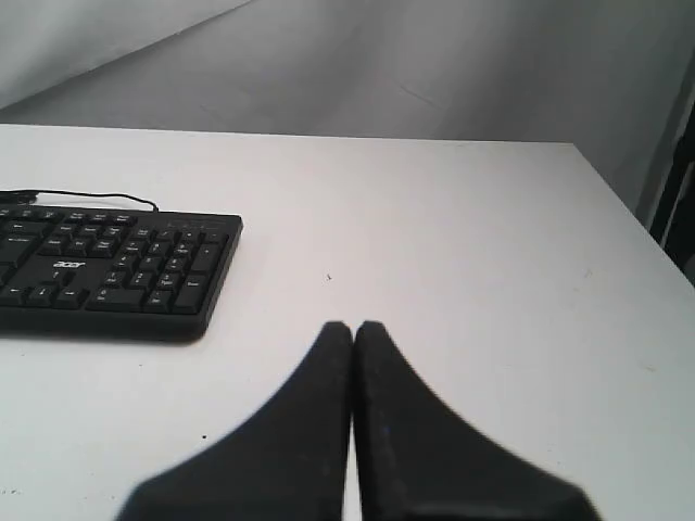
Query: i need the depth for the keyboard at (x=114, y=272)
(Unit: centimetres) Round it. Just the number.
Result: 37
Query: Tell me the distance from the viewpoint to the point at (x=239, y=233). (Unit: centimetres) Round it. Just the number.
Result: 44
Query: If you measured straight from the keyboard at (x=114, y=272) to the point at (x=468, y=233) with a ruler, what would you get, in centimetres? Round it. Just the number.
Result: 29
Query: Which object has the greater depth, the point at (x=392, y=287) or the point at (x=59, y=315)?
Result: point at (x=392, y=287)
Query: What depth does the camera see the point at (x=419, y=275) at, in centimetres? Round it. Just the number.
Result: 42
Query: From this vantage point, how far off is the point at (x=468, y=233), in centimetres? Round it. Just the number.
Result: 48
